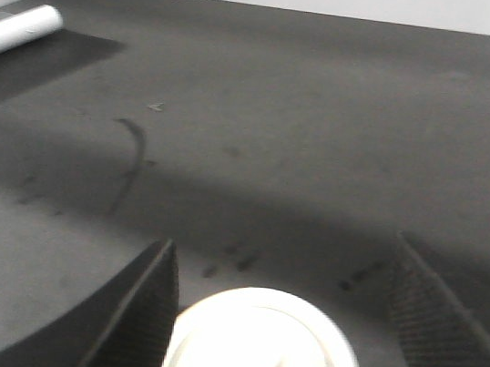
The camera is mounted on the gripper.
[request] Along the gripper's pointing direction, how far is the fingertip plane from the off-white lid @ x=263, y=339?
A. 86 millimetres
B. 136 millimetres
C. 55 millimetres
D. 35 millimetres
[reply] D.
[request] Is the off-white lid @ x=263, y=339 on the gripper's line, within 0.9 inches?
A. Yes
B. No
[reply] B.
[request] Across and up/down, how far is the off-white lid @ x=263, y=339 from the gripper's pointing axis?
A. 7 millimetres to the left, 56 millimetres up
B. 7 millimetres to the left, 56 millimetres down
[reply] B.
